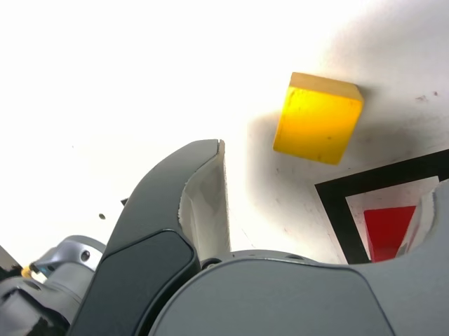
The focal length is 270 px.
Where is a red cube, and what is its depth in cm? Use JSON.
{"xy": [389, 231], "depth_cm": 19.1}
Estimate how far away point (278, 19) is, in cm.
16.9
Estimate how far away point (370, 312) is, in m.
0.05
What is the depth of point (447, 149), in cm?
17.8
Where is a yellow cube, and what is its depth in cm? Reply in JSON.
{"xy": [317, 116], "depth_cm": 15.0}
